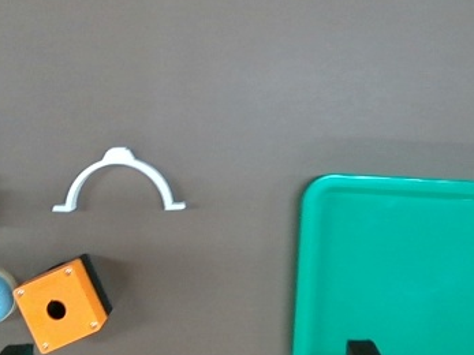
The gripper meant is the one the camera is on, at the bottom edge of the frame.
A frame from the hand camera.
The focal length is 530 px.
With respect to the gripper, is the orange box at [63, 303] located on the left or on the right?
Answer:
left
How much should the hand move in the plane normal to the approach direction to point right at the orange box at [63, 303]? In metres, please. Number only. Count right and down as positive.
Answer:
-0.160, 0.142
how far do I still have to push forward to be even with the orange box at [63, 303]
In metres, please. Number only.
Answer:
0.390
